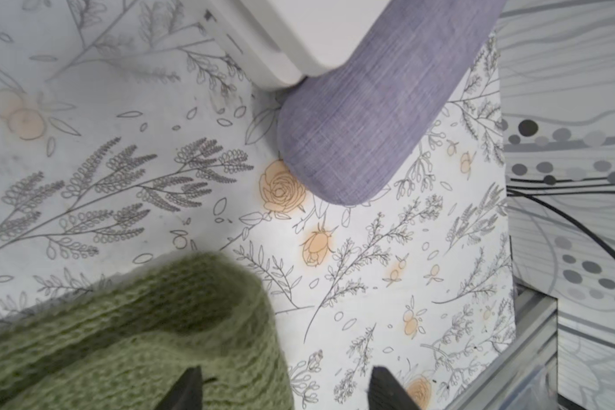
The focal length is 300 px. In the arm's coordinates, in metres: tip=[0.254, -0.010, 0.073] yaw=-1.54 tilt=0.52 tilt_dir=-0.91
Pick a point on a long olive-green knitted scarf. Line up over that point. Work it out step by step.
Long olive-green knitted scarf: at (33, 404)
Going straight down, the gripper lands at: (236, 299)
Offset right in the image ~ -0.083 m
Offset up in the image ~ -0.021 m
Image right, in the arm's axes = (cos(yaw), sin(yaw)) = (cos(-1.54), sin(-1.54)) = (0.031, -1.000)
Image up, in the arm's axes = (-sin(yaw), cos(yaw)) = (1.000, 0.031)
Move = offset right * image right + offset up * image up = -0.083 * (0.031, -1.000) + (-0.021) * (1.000, 0.031) = (-0.024, 0.082) m
Goal = tip + move = (0.254, -0.010) + (-0.024, 0.082) = (0.230, 0.072) m
Distance to move = sqrt((-0.024)**2 + 0.082**2) = 0.085 m
Lined up before moving (within 0.02 m)? 0.085 >= 0.02, so no
